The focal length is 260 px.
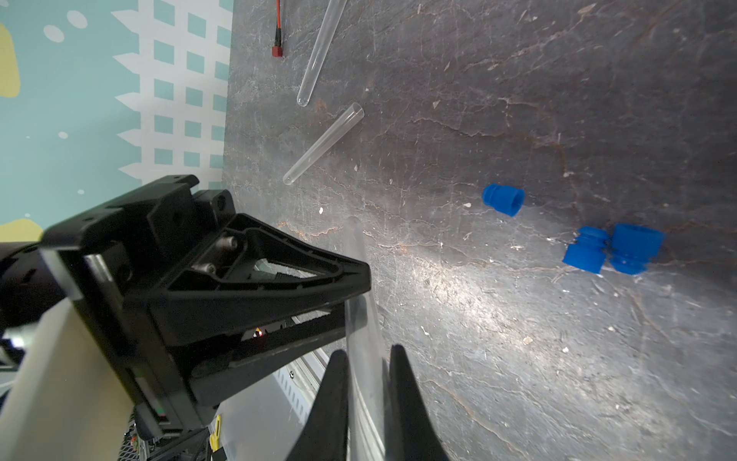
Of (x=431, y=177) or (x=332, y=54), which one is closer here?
(x=431, y=177)

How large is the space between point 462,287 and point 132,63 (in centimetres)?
62.6

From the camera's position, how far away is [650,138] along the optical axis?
123mm

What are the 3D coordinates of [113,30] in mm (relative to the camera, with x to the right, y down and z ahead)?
(-412, -297, 425)

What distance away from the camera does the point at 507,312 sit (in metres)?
0.171

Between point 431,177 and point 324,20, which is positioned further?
point 324,20

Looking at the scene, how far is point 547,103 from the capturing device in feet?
0.491

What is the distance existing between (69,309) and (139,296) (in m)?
0.020

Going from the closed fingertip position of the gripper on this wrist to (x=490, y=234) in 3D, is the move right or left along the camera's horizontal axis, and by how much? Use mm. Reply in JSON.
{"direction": "right", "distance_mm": 86}

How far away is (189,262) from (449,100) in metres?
0.188

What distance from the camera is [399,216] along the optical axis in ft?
0.747

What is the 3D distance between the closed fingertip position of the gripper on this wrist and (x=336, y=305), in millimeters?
40

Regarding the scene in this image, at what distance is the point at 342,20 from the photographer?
0.265 m

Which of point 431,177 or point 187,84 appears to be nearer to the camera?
point 431,177

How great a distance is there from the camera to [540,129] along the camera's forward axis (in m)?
0.153

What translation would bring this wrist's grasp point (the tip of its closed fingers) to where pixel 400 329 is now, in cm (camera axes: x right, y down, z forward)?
(3.4, 3.9, 13.8)

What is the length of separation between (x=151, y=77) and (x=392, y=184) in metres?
0.531

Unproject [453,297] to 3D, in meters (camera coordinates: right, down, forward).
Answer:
(0.069, 0.052, 0.196)

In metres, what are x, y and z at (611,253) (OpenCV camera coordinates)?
(0.125, 0.014, 0.129)

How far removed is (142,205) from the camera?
0.338 ft

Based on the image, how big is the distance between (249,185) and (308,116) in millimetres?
194

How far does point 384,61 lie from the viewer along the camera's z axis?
230mm

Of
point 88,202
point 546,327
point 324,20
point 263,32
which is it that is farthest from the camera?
point 88,202

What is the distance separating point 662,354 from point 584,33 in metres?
0.156

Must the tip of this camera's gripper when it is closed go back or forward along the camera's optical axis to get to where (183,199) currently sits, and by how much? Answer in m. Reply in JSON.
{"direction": "forward", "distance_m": 0.027}

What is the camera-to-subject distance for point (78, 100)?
427mm

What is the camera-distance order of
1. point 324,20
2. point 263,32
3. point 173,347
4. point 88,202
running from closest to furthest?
point 173,347 < point 324,20 < point 263,32 < point 88,202
